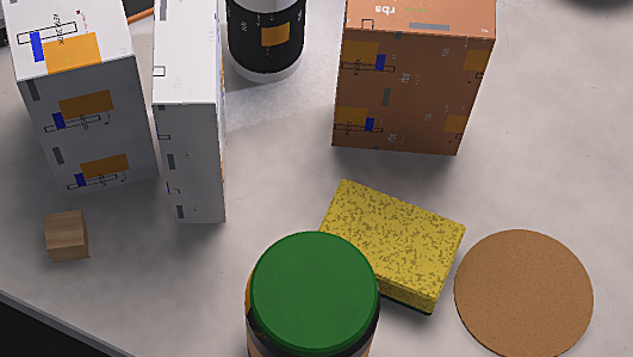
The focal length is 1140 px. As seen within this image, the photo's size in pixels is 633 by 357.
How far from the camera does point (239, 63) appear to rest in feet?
2.815

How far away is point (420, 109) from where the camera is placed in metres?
0.788

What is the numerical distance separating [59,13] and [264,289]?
208 millimetres

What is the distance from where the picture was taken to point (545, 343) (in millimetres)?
789

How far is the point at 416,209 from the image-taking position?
793 millimetres

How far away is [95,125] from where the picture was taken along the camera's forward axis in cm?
74.0

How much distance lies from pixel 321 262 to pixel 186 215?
0.154 metres

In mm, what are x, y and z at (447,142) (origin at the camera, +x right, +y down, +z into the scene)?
(94, -26, 831)

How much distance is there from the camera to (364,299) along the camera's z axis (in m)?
0.677

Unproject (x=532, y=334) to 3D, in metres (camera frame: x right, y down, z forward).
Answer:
(0.147, 0.107, 0.791)

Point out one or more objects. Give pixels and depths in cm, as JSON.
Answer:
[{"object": "sponge", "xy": [396, 242], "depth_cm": 78.2}, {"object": "box", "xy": [76, 65], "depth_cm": 67.1}, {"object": "jar", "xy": [310, 315], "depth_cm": 67.2}]

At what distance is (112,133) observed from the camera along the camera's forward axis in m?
0.755

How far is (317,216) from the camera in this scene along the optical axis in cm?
82.5
